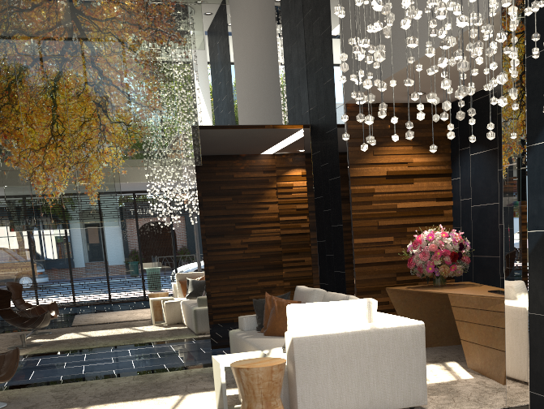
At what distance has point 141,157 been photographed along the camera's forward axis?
8.07 metres

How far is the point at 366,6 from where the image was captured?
7467mm

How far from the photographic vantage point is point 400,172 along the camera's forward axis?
827 centimetres

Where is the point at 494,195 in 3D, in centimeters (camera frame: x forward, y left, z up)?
(750, -238, 10)

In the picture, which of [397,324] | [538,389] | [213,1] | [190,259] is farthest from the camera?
[190,259]

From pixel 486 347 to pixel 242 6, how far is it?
17.7ft

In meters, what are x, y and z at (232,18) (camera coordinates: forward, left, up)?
(9.36, 0.46, 2.21)

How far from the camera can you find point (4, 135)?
25.5ft

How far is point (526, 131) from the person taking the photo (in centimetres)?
475

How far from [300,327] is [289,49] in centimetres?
522

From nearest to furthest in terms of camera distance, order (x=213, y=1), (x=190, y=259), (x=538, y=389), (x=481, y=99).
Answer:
(x=538, y=389), (x=481, y=99), (x=213, y=1), (x=190, y=259)

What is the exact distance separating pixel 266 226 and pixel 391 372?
24.3ft

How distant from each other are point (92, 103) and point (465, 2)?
4156mm

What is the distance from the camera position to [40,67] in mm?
7899

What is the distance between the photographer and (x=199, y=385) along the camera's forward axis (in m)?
6.66

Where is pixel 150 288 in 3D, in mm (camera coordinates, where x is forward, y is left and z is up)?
(8895, 1524, -1052)

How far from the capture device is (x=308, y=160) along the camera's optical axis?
9659mm

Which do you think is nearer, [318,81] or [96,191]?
[96,191]

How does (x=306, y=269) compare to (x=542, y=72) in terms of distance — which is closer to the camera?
(x=542, y=72)

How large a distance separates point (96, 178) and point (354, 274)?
302 centimetres

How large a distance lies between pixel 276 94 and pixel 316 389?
5.30m

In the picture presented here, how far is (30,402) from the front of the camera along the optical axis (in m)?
6.44
